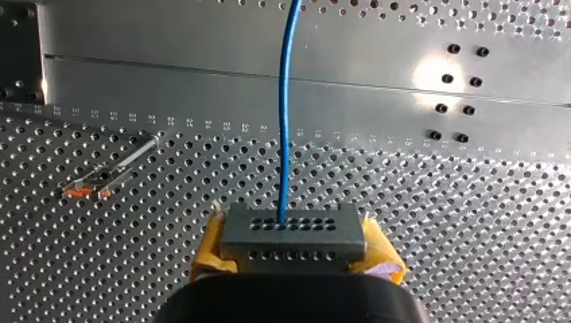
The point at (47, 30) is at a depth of 16.0 inches.
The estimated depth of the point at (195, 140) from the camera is 17.4 inches.
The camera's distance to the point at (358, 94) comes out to 16.9 inches.
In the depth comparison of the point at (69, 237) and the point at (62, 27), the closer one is the point at (62, 27).
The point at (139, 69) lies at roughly 16.5 inches from the camera.
